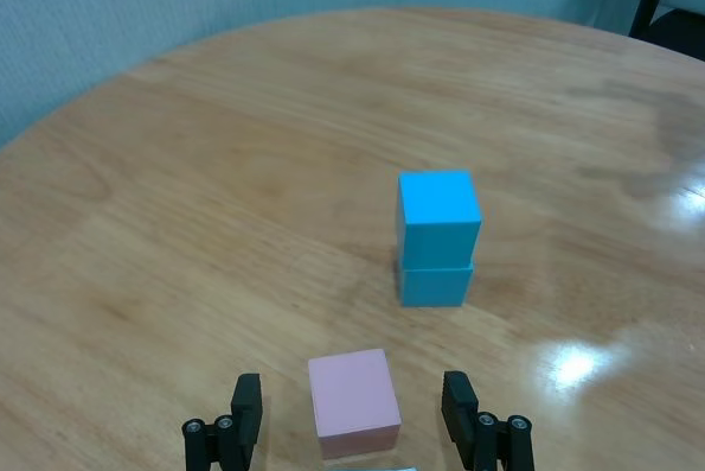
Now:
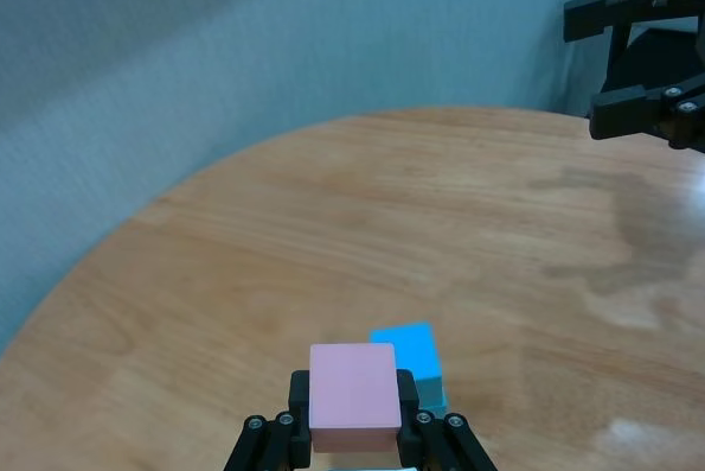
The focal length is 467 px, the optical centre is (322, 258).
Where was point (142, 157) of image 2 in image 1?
[143, 3]
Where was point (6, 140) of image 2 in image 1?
out of view
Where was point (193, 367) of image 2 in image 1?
[180, 220]
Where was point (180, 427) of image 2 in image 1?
[159, 277]
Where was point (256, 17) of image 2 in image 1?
out of view
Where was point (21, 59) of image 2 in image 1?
out of view
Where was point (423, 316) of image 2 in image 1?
hidden
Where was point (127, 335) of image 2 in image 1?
[106, 183]
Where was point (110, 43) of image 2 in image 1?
out of view
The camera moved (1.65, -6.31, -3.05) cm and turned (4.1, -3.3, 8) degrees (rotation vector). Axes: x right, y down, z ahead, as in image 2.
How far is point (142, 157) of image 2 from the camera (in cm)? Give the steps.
Same point in image 1: (143, 3)
Lens distortion: small
Without the rotation = (143, 3) rotated by (-4.1, 3.3, -8) degrees = (149, 73)
Shift in y = 73 - 157 = -84 px
Pixels from centre = 73 - 258 = -185 px
Depth = (focal length × move down - pixels from centre × move ahead) / shift = (467 × (-6.31) - (-185) × (-3.05)) / (-84) = (-2946.77 - 564.25) / (-84) = -3511.02 / (-84) = 41.8 cm
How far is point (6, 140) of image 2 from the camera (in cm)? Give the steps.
Same point in image 1: out of view, so can't triangulate
Depth ≈ 32.7 cm
